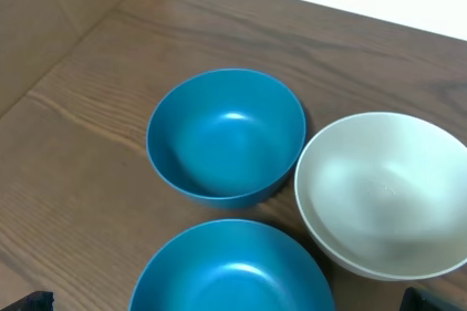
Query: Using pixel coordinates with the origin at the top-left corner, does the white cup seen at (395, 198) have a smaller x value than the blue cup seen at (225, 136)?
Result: no
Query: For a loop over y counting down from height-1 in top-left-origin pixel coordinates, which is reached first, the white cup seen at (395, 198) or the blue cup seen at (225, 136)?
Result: the white cup
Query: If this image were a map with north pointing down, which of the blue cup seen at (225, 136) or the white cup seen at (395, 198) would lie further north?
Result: the white cup
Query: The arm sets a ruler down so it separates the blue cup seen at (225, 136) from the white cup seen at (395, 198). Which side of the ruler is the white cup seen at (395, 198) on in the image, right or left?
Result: right
